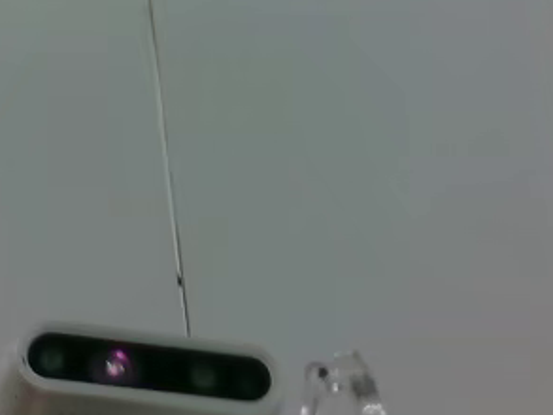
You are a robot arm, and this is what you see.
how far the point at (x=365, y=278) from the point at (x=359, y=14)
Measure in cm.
17.6 cm
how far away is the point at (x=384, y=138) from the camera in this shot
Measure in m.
0.768 m
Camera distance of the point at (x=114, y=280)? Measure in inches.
29.4 in
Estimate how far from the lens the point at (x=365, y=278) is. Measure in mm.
769 mm
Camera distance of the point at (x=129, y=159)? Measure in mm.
748 mm
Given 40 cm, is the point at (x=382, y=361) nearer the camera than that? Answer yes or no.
no
